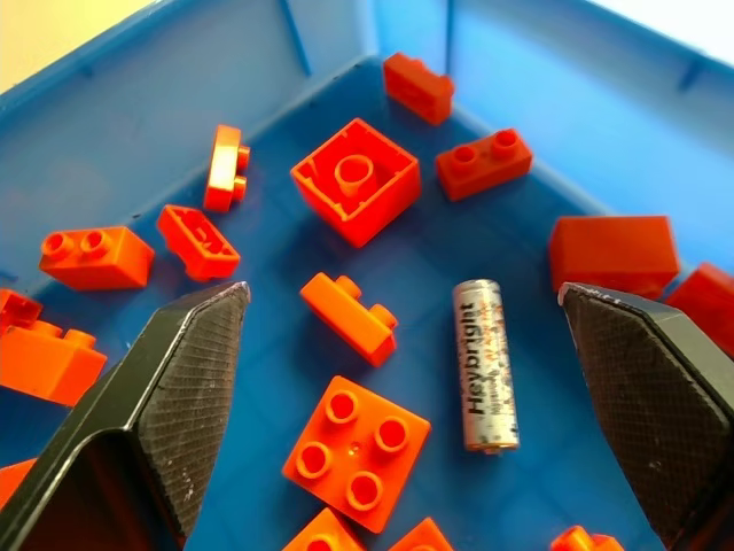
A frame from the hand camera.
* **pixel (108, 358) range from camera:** 16 cm
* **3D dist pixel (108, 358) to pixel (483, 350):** 13 cm
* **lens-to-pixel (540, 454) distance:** 12 cm
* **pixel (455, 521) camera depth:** 12 cm
